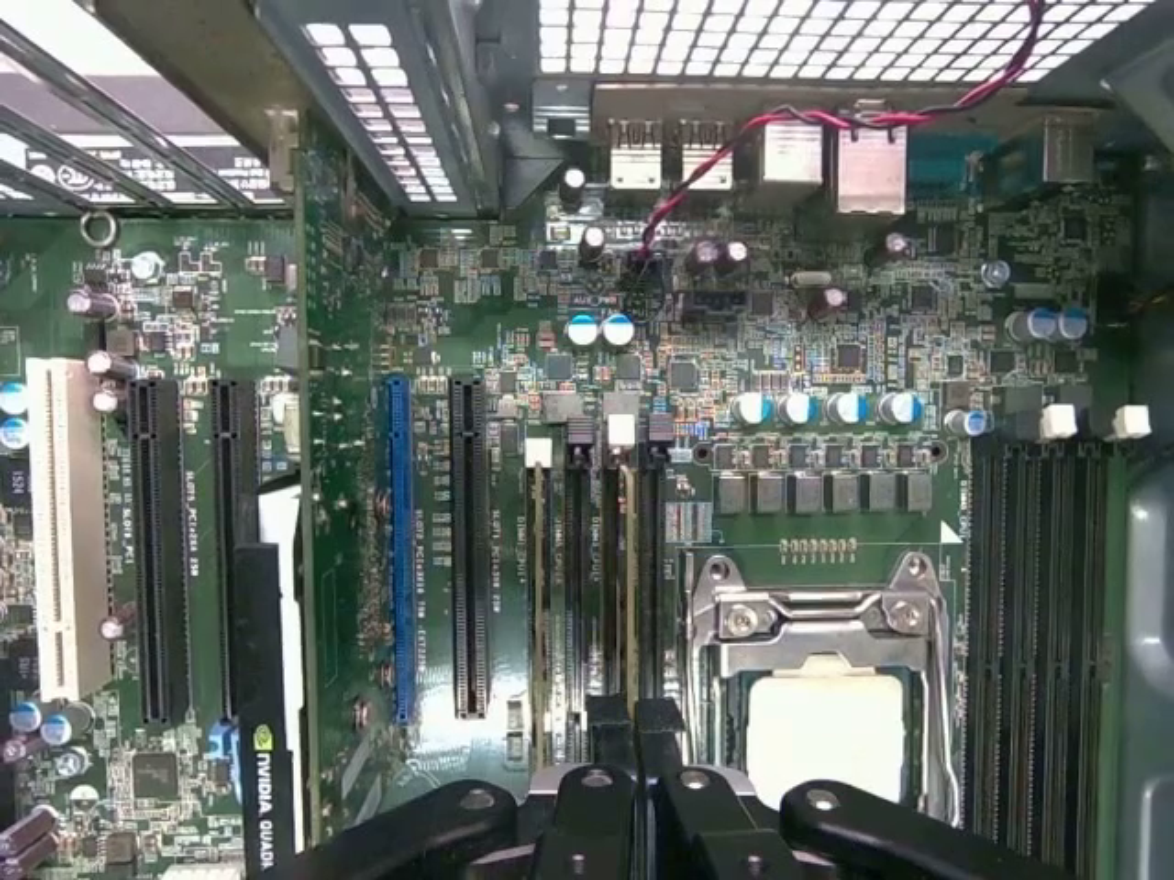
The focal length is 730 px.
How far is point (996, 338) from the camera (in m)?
0.203
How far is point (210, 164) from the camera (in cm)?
15.8
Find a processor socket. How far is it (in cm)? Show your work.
Position in the image: (828, 697)
Edge pixels: (686, 689), (946, 687)
Span in the image = sqrt((946 - 686)^2 + (689 - 687)^2) = 260 px
Actual span: about 7.3 cm
Distance = focal length * actual span / span in the image = 730 * 7.3 / 260 = 20.5 cm
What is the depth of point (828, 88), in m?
0.162
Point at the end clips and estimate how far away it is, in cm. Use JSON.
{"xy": [620, 431], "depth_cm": 18.0}
